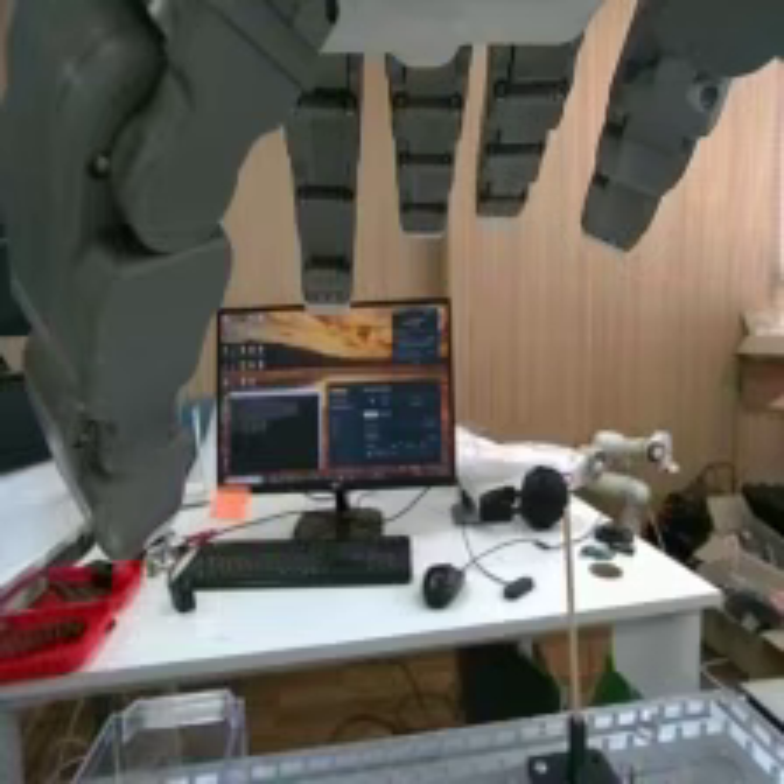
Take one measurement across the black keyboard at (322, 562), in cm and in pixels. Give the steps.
Physical span: about 41.8 cm
Edges: (190, 566), (410, 560)
Span in the image = sqrt((410 - 190)^2 + (566 - 560)^2) = 220 px
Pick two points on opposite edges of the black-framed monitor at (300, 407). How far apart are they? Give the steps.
Physical span: about 51.8 cm
Edges: (218, 407), (453, 407)
Span in the image = 453 - 218 = 235 px
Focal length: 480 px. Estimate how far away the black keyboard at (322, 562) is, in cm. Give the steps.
Depth = focal length * physical span / span in the image = 480 * 41.8 / 220 = 91.2 cm
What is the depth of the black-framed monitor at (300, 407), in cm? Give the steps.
Depth = focal length * physical span / span in the image = 480 * 51.8 / 235 = 105.8 cm
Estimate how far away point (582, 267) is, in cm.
262.9
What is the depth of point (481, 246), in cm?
253.0
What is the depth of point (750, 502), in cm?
223.2
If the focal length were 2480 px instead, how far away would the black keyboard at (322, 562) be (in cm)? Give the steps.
Depth = focal length * physical span / span in the image = 2480 * 41.8 / 220 = 471.2 cm
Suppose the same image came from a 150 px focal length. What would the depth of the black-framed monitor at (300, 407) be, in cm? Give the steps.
Depth = focal length * physical span / span in the image = 150 * 51.8 / 235 = 33.1 cm
